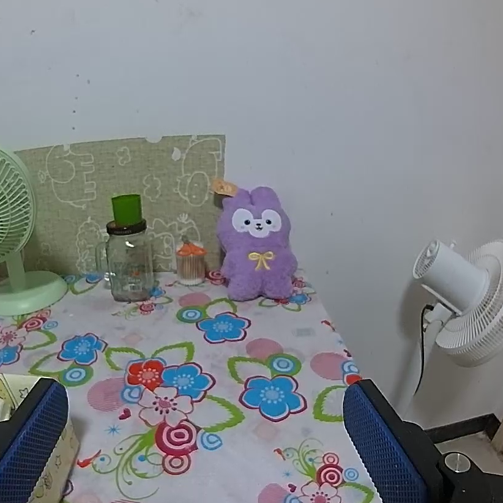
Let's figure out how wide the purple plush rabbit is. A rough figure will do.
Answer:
About 12 centimeters.
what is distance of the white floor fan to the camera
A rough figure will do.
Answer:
About 60 centimeters.
